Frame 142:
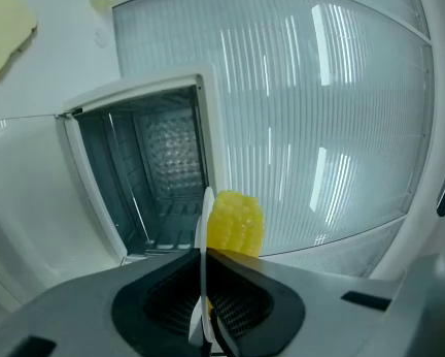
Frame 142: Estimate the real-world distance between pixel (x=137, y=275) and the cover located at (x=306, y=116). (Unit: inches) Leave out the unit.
22.5

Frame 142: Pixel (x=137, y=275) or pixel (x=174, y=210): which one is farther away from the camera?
pixel (x=174, y=210)

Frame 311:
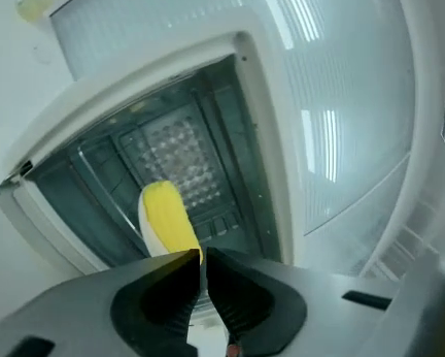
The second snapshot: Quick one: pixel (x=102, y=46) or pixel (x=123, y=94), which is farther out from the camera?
pixel (x=102, y=46)

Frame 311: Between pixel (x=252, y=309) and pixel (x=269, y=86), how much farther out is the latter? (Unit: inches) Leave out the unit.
1.2

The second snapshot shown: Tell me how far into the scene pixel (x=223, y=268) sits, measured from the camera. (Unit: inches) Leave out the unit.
3.4

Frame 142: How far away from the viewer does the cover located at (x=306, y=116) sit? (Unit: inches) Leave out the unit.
18.4

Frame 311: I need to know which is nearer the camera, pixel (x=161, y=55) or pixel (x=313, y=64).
pixel (x=161, y=55)

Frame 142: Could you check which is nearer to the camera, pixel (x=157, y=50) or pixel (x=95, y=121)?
pixel (x=95, y=121)

